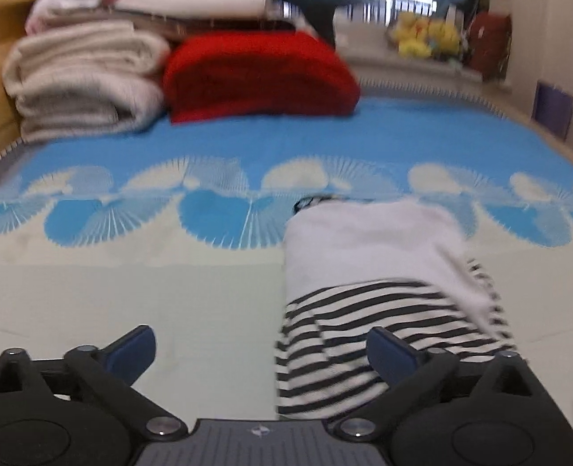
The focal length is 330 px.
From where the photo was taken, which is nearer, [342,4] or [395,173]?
[395,173]

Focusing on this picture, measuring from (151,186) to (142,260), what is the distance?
0.786 feet

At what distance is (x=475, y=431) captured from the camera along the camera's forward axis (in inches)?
2.03

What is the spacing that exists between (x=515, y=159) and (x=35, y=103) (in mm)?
1577

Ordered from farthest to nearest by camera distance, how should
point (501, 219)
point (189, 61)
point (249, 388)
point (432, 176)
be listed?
point (189, 61), point (432, 176), point (501, 219), point (249, 388)

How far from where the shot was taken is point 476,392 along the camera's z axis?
67mm

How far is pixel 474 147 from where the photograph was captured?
88.2 cm

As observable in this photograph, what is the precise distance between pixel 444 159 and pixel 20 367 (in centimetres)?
90.9

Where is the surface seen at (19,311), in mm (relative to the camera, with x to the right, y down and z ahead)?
(-403, 113, 372)

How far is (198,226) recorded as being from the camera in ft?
1.78

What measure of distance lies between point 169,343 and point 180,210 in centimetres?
28.6

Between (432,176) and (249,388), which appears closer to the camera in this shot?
(249,388)

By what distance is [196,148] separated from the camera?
801mm

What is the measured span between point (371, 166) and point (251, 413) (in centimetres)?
59.8

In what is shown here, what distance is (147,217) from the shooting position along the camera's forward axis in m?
0.56

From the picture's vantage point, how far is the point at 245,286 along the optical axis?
43.6 centimetres

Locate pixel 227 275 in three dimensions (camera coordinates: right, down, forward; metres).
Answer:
(-0.082, 0.059, 0.453)

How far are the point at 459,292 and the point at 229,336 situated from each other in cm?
27.0

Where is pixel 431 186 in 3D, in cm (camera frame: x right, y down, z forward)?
(31.6, -10.4, 67.2)

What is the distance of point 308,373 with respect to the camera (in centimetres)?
27.5

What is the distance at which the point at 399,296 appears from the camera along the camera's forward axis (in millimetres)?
319

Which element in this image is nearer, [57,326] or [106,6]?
[57,326]

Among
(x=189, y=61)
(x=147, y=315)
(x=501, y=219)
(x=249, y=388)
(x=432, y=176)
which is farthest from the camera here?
(x=189, y=61)
